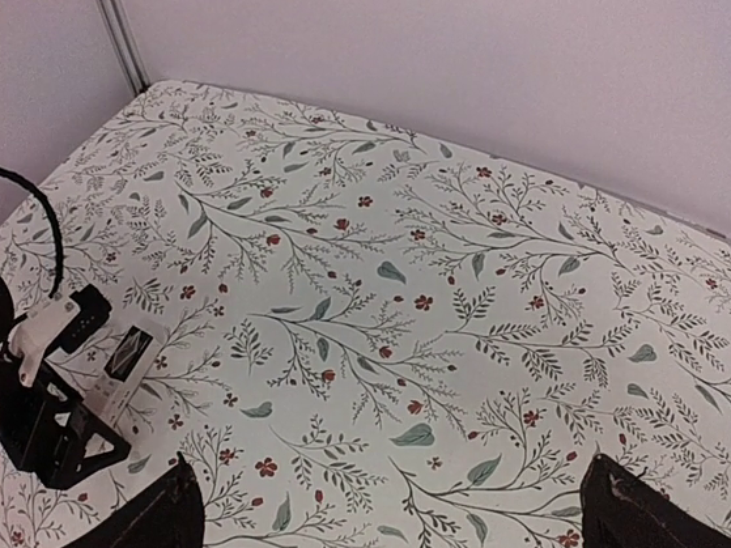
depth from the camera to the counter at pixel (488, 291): 16.1 inches.
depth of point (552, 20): 14.6 inches.
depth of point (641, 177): 17.8 inches.
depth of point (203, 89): 26.2 inches.
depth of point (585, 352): 14.3 inches.
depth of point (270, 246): 18.0 inches.
